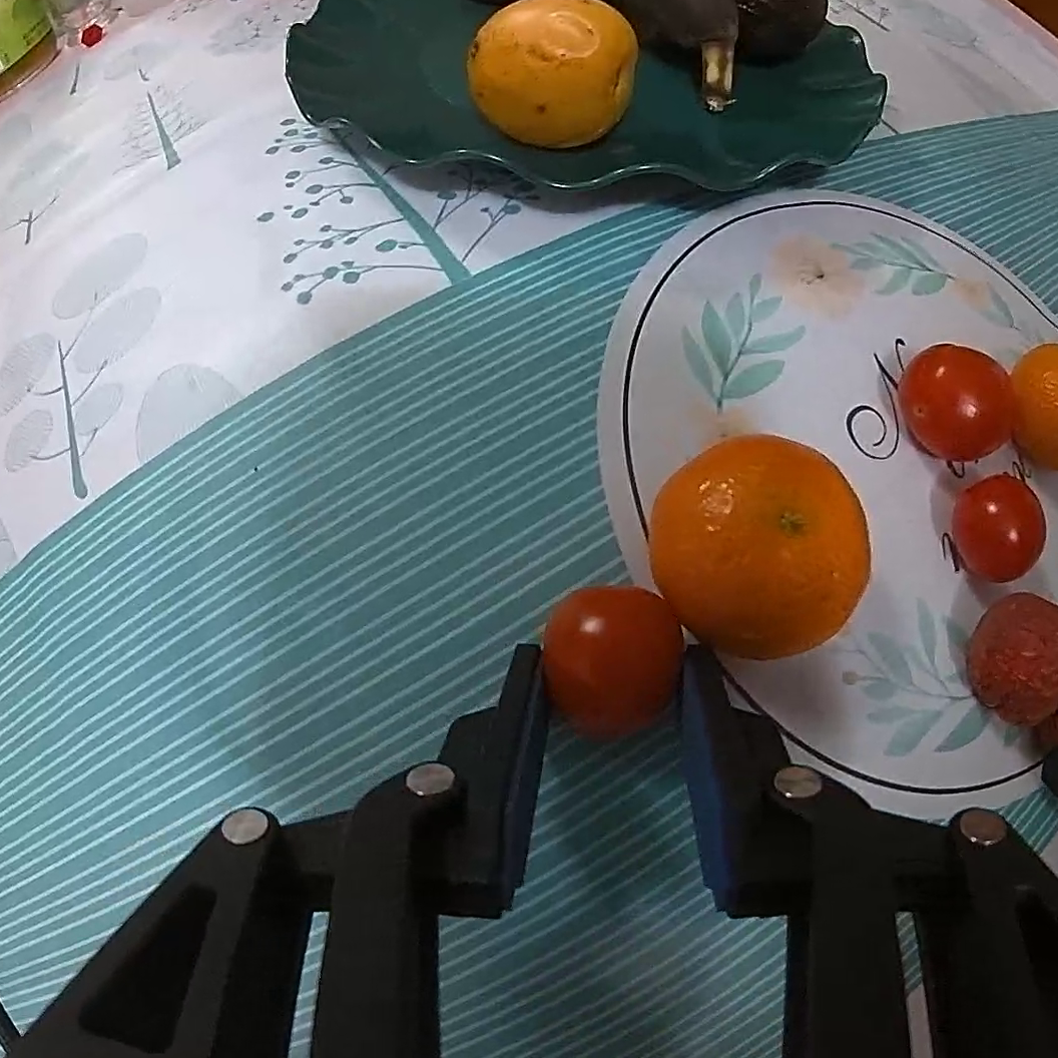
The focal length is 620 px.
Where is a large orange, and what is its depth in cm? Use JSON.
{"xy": [760, 543], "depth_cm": 10.8}
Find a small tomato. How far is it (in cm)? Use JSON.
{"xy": [611, 657], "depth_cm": 10.9}
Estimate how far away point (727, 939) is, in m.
0.113
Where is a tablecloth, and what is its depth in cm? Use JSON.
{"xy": [204, 532], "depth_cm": 13.1}
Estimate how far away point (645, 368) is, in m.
0.157
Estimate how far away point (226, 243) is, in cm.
16.0
